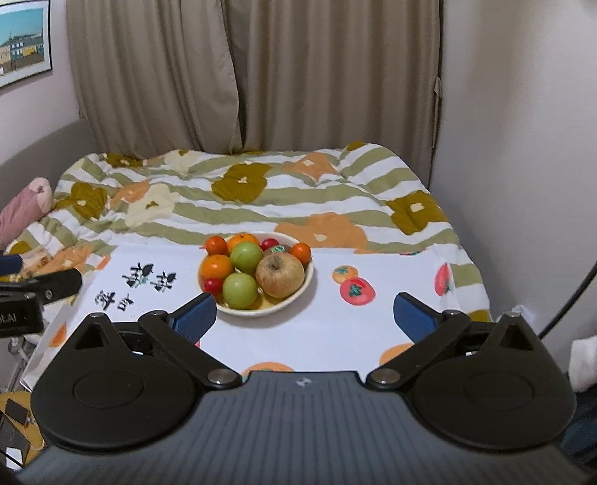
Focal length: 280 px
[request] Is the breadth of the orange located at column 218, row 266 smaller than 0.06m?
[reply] yes
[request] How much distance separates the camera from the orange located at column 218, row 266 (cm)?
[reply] Somewhere near 43.4cm.
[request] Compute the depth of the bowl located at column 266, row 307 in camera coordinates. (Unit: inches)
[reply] Somewhere near 16.4in.
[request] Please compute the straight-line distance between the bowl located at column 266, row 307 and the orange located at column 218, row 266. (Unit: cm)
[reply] That's roughly 10.0cm.
